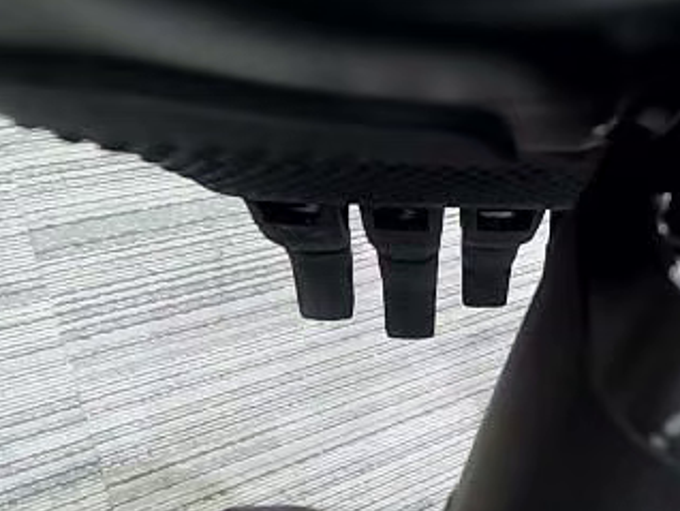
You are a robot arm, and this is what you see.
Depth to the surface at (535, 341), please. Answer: About 7.1 cm.
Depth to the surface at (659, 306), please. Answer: About 5.5 cm.
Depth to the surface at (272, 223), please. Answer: About 13.9 cm.
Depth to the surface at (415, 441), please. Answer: About 64.6 cm.
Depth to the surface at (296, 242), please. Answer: About 15.1 cm.
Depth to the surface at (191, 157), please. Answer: About 7.8 cm.
